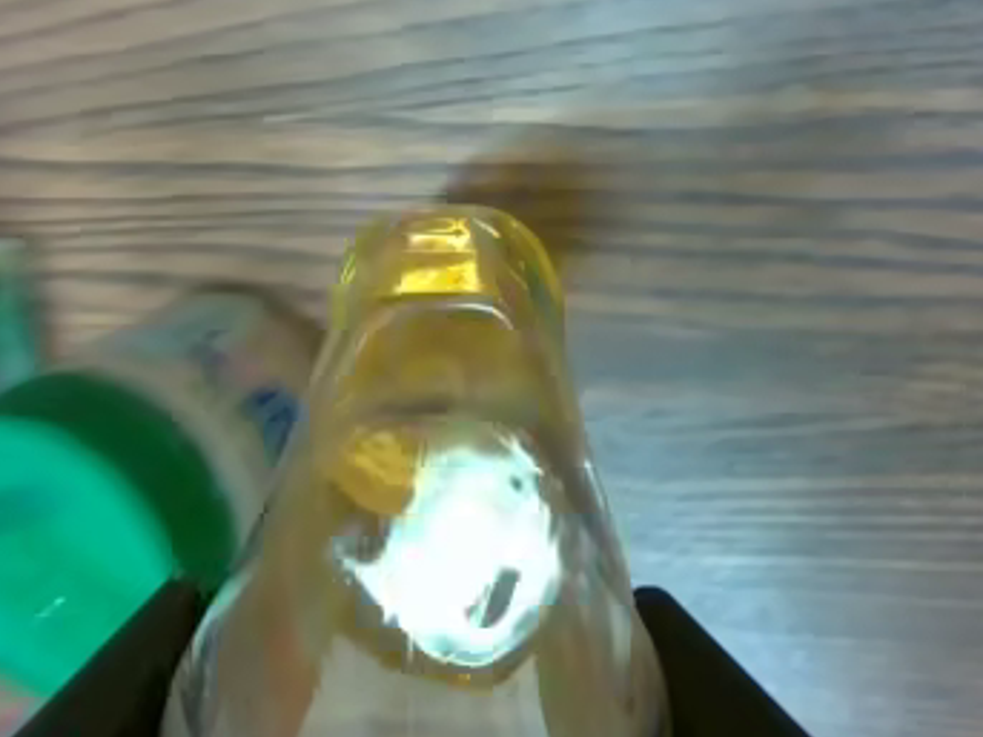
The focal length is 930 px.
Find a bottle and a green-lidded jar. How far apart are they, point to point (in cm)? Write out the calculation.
Bottle: pixel (419, 672), depth ≈ 7.9 cm
Green-lidded jar: pixel (93, 491), depth ≈ 17.1 cm
Difference in the image plane ≈ 6.2 cm
Depth difference = 17.1 − 7.9 = 9.2 cm
Straight-line distance = √(difference in the image plane² + depth difference²) = √(6.2² + 9.2²) = 11.1 cm
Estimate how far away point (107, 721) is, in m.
0.065
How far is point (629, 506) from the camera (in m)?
0.229
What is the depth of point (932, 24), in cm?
17.9
